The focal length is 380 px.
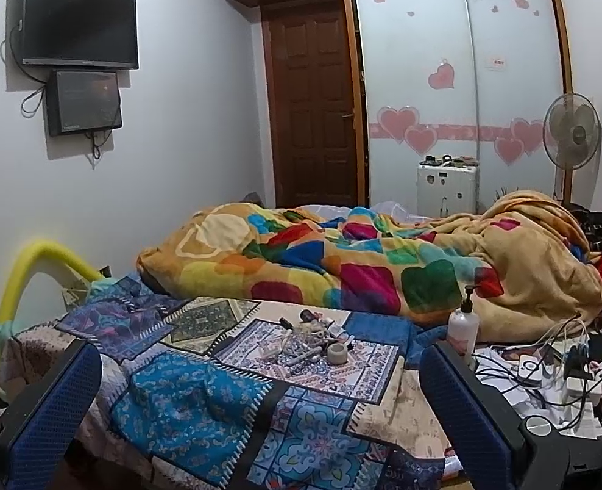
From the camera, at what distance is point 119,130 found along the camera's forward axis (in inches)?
65.94

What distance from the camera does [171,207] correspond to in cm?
215.8

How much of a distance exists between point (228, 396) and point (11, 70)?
144.0 centimetres

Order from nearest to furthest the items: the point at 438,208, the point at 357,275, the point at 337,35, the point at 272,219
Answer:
the point at 357,275 < the point at 272,219 < the point at 438,208 < the point at 337,35

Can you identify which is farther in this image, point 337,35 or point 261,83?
point 261,83

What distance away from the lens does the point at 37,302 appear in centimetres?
125.1

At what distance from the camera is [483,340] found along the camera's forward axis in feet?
2.610

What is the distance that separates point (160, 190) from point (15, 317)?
3.694ft

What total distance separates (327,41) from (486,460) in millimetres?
3271

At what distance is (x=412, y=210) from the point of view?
8.108ft

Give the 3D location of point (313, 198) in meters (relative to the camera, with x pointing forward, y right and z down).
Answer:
(3.284, 0.112, -0.410)

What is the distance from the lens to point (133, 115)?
69.44 inches

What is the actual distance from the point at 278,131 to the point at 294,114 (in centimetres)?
21.5

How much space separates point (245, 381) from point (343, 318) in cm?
27.6

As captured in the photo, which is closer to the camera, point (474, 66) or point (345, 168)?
point (474, 66)

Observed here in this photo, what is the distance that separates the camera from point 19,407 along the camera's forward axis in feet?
0.237

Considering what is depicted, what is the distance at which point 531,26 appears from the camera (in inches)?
72.94

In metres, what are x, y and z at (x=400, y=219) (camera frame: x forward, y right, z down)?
(1.520, 0.412, -0.104)

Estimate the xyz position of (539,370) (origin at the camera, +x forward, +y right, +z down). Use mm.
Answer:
(653, 517, 263)

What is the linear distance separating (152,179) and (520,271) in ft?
6.053

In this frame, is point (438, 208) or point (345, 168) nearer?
point (438, 208)

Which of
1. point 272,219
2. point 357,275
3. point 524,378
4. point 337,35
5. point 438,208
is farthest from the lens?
point 337,35

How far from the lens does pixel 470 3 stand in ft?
6.359
